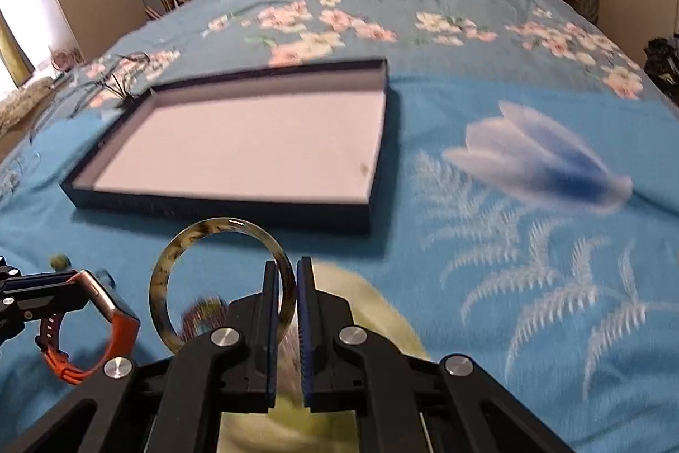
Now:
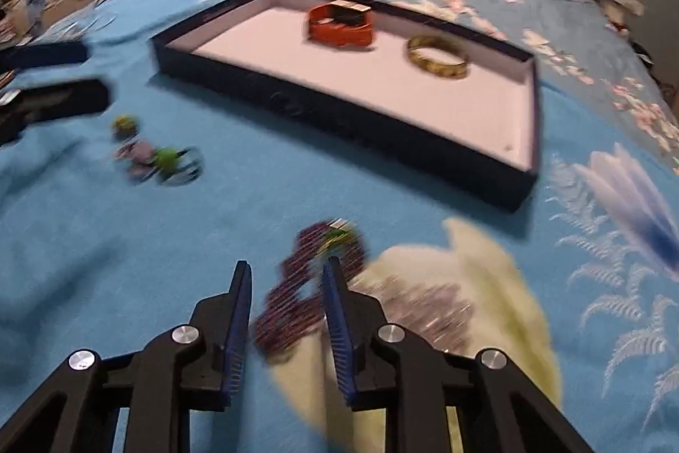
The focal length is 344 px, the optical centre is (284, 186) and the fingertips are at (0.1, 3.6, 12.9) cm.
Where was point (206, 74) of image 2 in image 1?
[107, 201]
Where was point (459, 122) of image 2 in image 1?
[314, 165]
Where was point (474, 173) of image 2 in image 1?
[319, 216]
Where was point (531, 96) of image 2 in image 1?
[383, 106]
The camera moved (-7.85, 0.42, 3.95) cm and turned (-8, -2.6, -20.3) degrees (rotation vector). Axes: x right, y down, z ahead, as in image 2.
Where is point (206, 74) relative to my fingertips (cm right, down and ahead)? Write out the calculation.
In image 1: (107, 201)
Lens distortion: too large to triangulate
Estimated depth ≈ 24.1 cm
Right of the camera ≈ -5.8 cm
Down from the camera ≈ -8.3 cm
Offset = (right, down, depth) - fingertips = (-5.8, -8.3, 24.1) - (0.1, 3.6, 12.9) = (-5.9, -11.9, 11.2) cm
Would the fingertips close on that exact spot? no
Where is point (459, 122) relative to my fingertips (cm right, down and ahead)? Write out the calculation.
In image 1: (314, 165)
Lens distortion: too large to triangulate
Estimated depth ≈ 21.8 cm
Right of the camera ≈ 12.3 cm
Down from the camera ≈ -4.5 cm
Offset = (right, down, depth) - fingertips = (12.3, -4.5, 21.8) - (0.1, 3.6, 12.9) = (12.2, -8.1, 8.9) cm
Would the fingertips close on that exact spot? no
